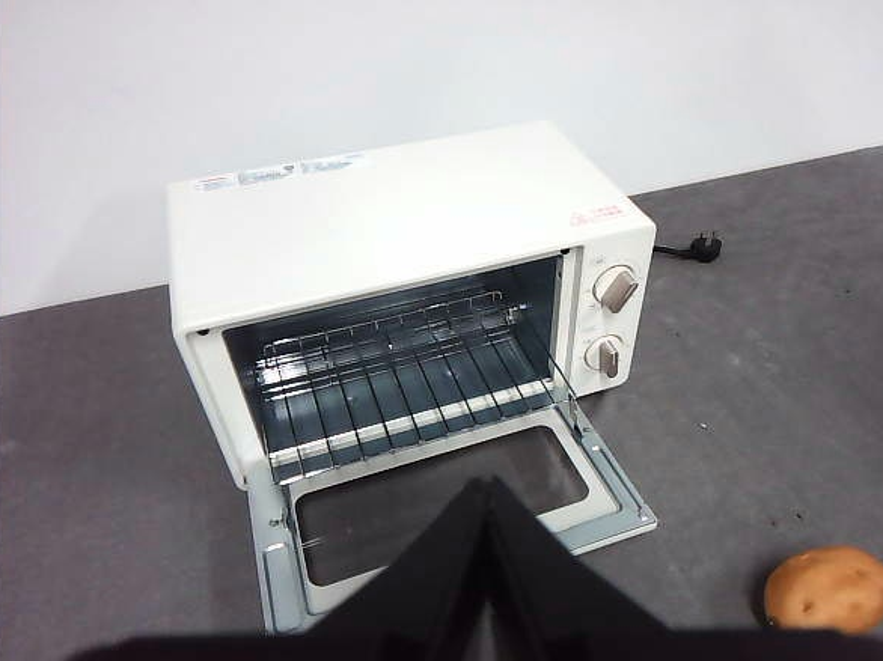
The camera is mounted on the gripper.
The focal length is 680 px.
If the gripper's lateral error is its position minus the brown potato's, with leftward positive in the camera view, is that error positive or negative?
Positive.
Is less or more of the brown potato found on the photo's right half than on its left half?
More.
